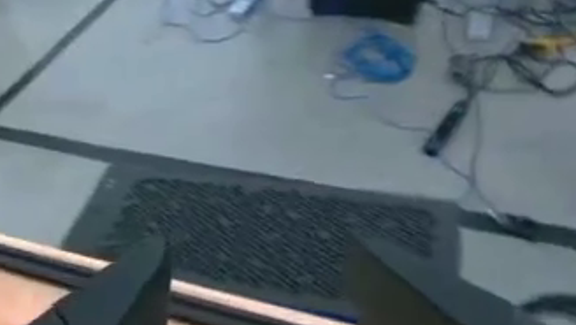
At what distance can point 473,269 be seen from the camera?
1573 mm

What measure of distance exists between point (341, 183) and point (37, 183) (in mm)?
1004

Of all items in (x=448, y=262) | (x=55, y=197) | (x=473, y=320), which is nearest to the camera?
(x=473, y=320)

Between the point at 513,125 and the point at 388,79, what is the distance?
46.6 centimetres

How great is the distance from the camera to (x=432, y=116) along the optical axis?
2047 millimetres

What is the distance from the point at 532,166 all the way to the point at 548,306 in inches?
20.61

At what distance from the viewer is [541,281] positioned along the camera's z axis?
153.8 cm

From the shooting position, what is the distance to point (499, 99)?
2.114m

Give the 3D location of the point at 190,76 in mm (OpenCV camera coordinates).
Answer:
(-399, -349, 2286)

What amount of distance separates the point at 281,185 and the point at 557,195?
111.0 centimetres

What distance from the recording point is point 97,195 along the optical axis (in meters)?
0.960

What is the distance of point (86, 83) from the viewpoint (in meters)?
2.275

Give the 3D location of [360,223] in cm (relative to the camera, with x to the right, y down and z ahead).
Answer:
(10.8, 9.4, 90.7)

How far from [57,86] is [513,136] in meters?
1.717

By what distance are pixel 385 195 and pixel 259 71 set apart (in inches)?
56.73

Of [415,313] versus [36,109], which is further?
[36,109]

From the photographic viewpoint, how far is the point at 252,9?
268.7 cm

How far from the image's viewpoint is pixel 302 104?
2122 mm

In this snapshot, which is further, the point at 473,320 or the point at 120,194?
the point at 120,194

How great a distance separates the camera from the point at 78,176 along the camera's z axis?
1.853 meters

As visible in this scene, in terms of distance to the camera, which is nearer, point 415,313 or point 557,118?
point 415,313

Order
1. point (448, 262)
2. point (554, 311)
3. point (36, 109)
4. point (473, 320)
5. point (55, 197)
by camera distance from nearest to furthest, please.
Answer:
point (473, 320), point (448, 262), point (554, 311), point (55, 197), point (36, 109)

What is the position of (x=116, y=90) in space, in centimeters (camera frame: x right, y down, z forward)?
(-69.1, -29.1, 222.8)
